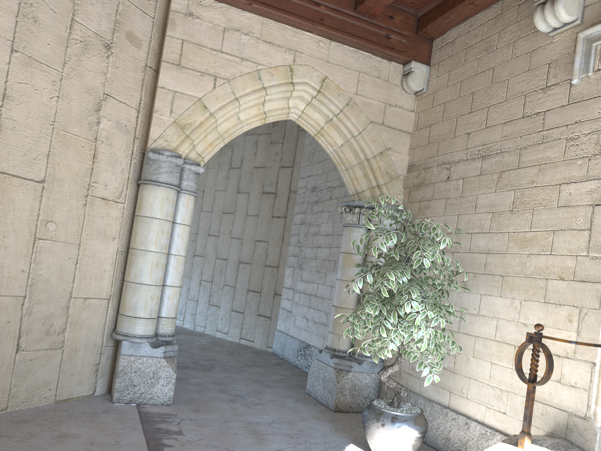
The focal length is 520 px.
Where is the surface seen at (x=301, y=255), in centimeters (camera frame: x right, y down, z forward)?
(2, 7, 631)

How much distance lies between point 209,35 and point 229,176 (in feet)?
12.8

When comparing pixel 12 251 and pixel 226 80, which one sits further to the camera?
pixel 226 80

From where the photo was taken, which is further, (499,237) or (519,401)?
(499,237)

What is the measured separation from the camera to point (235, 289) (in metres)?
7.27

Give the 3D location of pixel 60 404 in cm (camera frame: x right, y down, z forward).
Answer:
(-154, 99, 333)

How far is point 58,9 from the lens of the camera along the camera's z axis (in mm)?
3055

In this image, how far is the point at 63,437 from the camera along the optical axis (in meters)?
2.78

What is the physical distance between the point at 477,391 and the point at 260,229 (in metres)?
4.32

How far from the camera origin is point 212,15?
12.5 feet

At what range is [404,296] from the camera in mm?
2906

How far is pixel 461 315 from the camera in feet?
11.6

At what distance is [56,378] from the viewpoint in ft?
10.9

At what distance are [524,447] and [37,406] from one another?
2.81 meters

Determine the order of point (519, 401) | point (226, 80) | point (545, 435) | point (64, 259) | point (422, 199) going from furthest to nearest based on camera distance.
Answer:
point (422, 199), point (226, 80), point (64, 259), point (519, 401), point (545, 435)

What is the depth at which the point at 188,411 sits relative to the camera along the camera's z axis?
360 cm

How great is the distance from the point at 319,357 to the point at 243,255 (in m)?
3.01

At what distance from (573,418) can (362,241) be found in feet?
4.79

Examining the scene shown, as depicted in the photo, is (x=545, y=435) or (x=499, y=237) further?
(x=499, y=237)

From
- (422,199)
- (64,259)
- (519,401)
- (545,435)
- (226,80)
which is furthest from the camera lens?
(422,199)

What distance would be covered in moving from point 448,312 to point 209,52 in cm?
250

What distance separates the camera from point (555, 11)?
2964mm

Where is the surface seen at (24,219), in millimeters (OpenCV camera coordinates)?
(-1598, -173, 3014)
